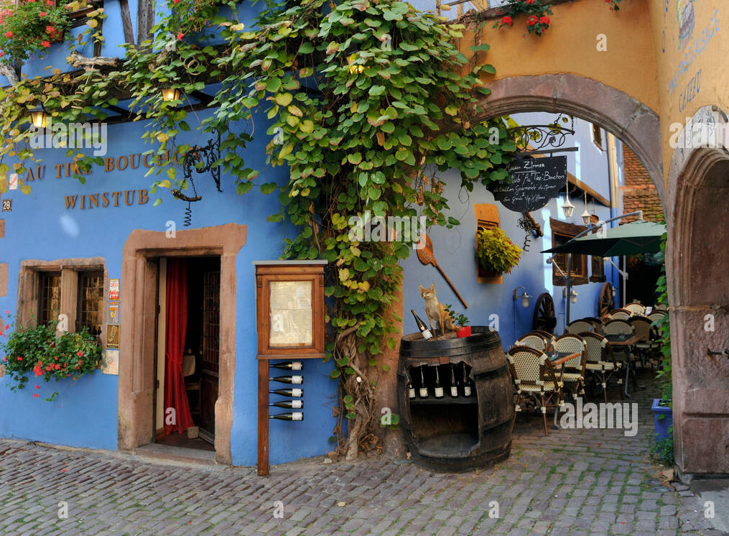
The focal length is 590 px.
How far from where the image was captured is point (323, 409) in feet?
17.5

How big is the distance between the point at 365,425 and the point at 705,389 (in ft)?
8.93

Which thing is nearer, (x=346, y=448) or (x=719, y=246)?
(x=719, y=246)

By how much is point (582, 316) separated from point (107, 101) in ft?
32.5

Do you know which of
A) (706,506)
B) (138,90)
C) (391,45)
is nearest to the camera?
(706,506)

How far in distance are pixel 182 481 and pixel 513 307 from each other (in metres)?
5.51

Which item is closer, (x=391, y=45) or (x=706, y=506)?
(x=706, y=506)

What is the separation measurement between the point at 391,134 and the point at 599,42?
6.07 feet

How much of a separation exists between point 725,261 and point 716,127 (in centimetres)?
138

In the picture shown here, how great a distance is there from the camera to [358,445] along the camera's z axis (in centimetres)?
527

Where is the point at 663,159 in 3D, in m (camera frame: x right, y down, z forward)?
(2.20, -0.80, 4.30)

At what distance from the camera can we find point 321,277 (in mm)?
4814

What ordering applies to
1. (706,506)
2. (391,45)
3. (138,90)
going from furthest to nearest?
(138,90), (391,45), (706,506)

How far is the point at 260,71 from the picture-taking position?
4.85 m

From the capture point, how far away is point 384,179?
4.52 metres

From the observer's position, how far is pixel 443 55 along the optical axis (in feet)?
15.8

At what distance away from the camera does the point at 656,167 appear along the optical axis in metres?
4.39

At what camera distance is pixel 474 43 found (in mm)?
5168

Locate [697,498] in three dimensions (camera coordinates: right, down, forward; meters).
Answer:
(2.21, 1.52, 3.86)

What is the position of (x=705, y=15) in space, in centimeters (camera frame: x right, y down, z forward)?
(187, -138, 317)

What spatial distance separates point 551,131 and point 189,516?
438 centimetres

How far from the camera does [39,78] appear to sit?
620 cm
